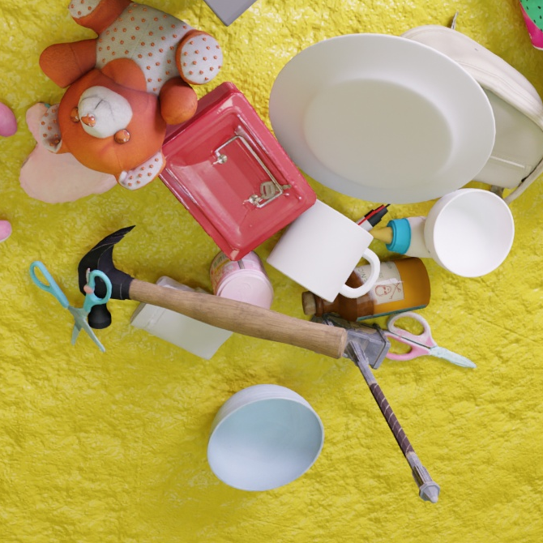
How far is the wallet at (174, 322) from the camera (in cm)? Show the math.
Edge pixels: (141, 303), (224, 342)
Actual size ≈ 11.2 cm
Size in the image = √((224 − 141)² + (342 − 303)²) = 92 px
Focal length ≈ 740 px
Depth = focal length × actual size ÷ size in the image = 740 × 11.2 ÷ 92 = 90.1 cm
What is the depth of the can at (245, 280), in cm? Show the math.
Edge pixels: (210, 282), (270, 282)
Actual size ≈ 7.0 cm
Size in the image = 270 − 210 = 60 px
Depth = focal length × actual size ÷ size in the image = 740 × 7.0 ÷ 60 = 86.3 cm
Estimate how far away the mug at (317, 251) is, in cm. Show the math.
Edge pixels: (286, 228), (374, 285)
Actual size ≈ 12.2 cm
Size in the image = √((374 − 286)² + (285 − 228)²) = 105 px
Depth = focal length × actual size ÷ size in the image = 740 × 12.2 ÷ 105 = 86.0 cm
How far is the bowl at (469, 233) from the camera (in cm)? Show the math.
Edge pixels: (423, 233), (514, 233)
Actual size ≈ 10.8 cm
Size in the image = 514 − 423 = 91 px
Depth = focal length × actual size ÷ size in the image = 740 × 10.8 ÷ 91 = 87.8 cm
